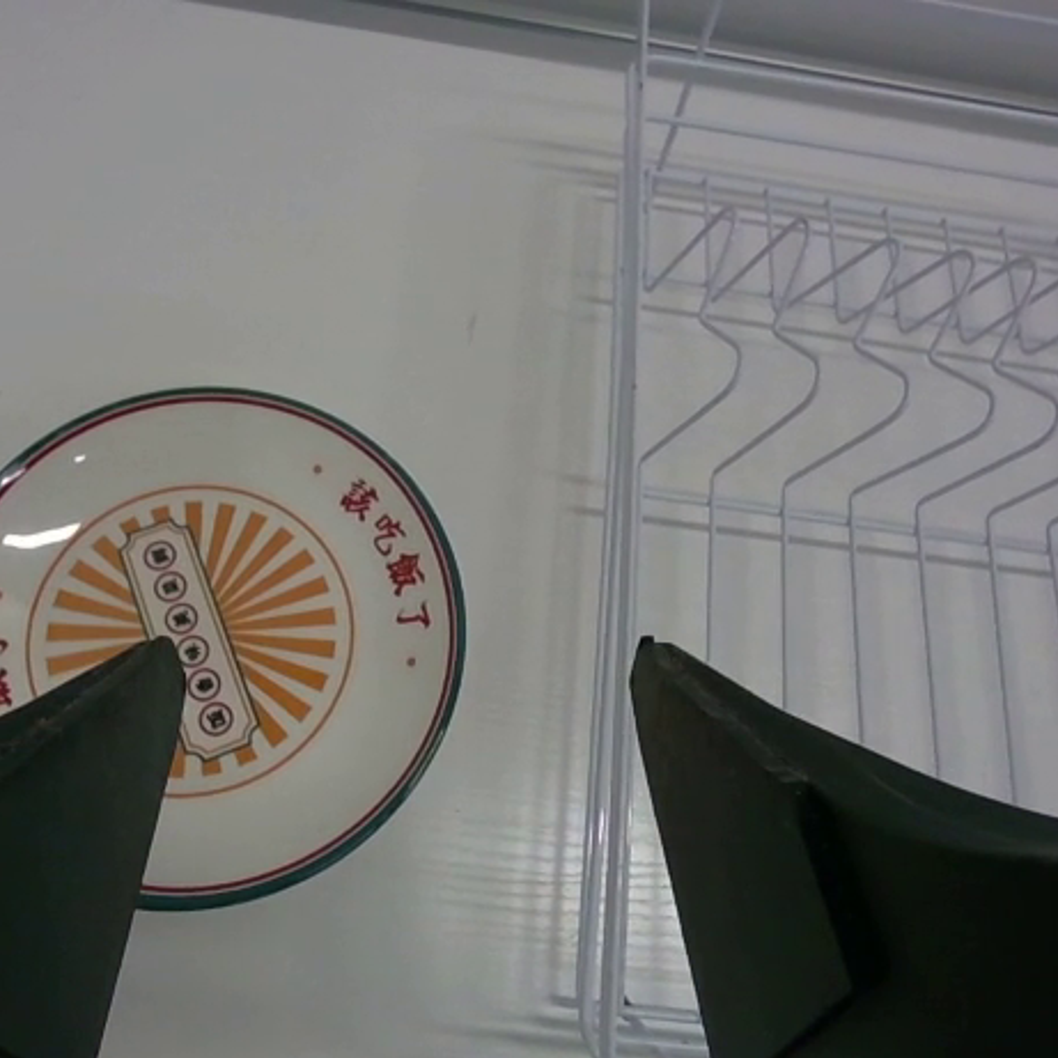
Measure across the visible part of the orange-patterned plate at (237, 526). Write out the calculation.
True size ~ 20.2 cm
Edges: (1, 474), (409, 790)
Size in pixels = sqrt((409 - 1)**2 + (790 - 474)**2) = 516 px
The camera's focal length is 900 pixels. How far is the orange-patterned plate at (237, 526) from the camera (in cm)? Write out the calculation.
Distance from the camera = focal length * true size / size in pixels = 900 * 20.2 / 516 = 35.2 cm
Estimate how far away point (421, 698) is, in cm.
34.4
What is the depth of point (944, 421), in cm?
42.9
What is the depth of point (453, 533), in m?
0.381
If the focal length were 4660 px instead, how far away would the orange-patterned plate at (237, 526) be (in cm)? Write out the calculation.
Distance from the camera = focal length * true size / size in pixels = 4660 * 20.2 / 516 = 182.4 cm
